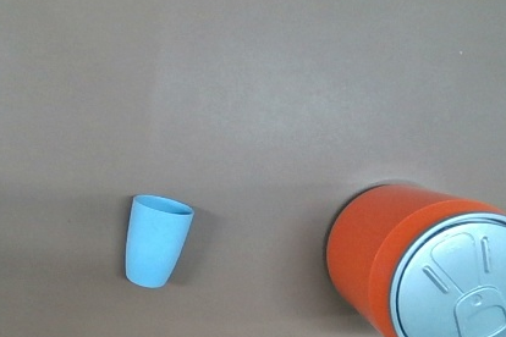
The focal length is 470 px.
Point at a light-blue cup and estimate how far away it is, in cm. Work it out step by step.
Pixel: (159, 225)
Edges: (147, 286), (165, 198)
Size in the image = sqrt((165 - 147)^2 + (286 - 198)^2) = 90 px
True size: about 11.8 cm
Depth = focal length * true size / size in the image = 470 * 11.8 / 90 = 61.6 cm
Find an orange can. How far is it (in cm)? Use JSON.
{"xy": [446, 274], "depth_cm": 45.9}
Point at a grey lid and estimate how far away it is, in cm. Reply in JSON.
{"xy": [474, 286], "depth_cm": 46.1}
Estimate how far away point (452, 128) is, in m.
0.628
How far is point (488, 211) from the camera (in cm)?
45.5
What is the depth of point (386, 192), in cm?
58.9
